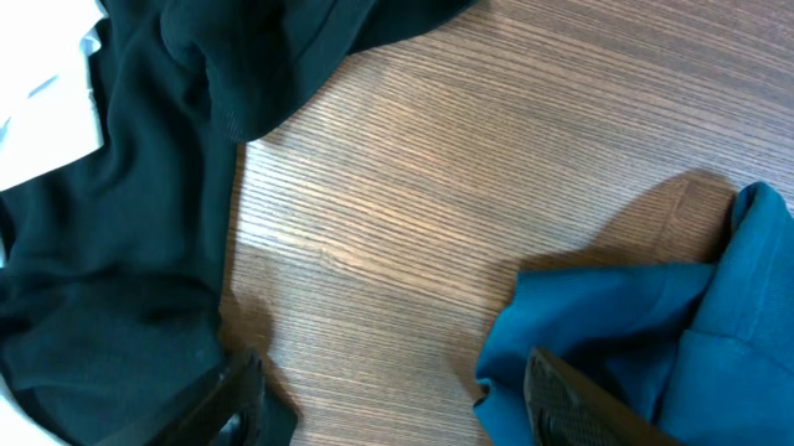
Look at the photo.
Suppose the left side of the image were blacked out. Would the part of the white garment seen at <51, 129> be hidden?

yes

If the image were mirrored left to right before planning, on which side, left or right, would the deep-blue garment seen at <674, 332> appear?

left

